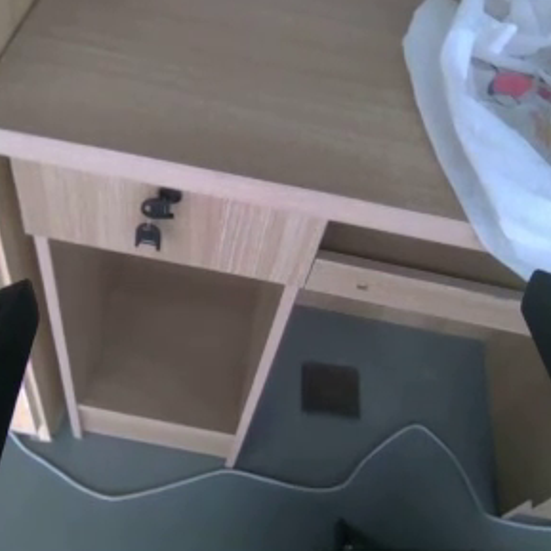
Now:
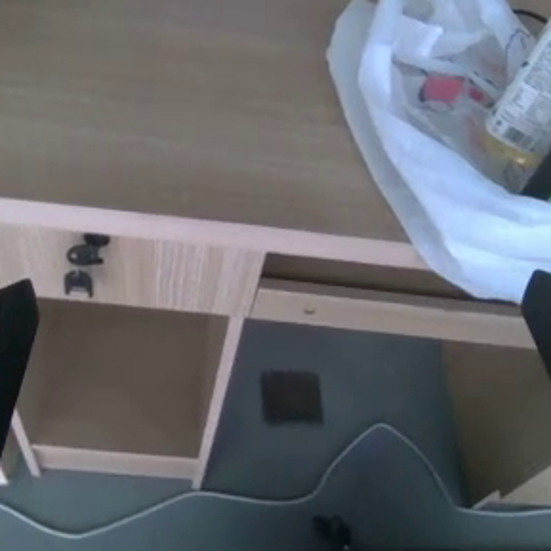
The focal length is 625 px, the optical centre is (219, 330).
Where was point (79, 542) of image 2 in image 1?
[112, 505]
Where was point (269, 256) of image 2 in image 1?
[331, 225]
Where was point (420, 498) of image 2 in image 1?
[450, 501]
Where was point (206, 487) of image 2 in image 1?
[239, 466]
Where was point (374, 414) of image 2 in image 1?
[411, 414]
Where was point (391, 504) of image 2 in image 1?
[421, 503]
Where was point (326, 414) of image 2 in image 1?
[363, 410]
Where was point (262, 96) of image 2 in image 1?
[336, 77]
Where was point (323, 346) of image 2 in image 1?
[366, 343]
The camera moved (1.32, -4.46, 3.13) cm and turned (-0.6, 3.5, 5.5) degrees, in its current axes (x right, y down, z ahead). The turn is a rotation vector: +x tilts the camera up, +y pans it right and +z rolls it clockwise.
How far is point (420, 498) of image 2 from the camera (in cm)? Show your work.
Match in image 1: (450, 501)
Lens distortion: small
Without the rotation = (450, 501) rotated by (0.6, -3.5, -5.5) degrees = (422, 470)
Shift in y = 470 - 498 = -28 px
Pixels from centre = 470 - 330 = 140 px
Depth = (focal length * move down - pixels from centre * move ahead) / shift = (625 * (-4.46) - 140 * 3.13) / (-28) = (-2787.5 - 438.2) / (-28) = -3225.7 / (-28) = 115.2 cm
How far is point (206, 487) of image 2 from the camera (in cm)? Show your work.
Match in image 1: (239, 466)
Lens distortion: small
Without the rotation = (239, 466) rotated by (0.6, -3.5, -5.5) degrees = (213, 458)
Shift in y = 458 - 487 = -29 px
Pixels from centre = 458 - 330 = 128 px
Depth = (focal length * move down - pixels from centre * move ahead) / shift = (625 * (-4.46) - 128 * 3.13) / (-29) = (-2787.5 - 400.64) / (-29) = -3188.14 / (-29) = 109.9 cm
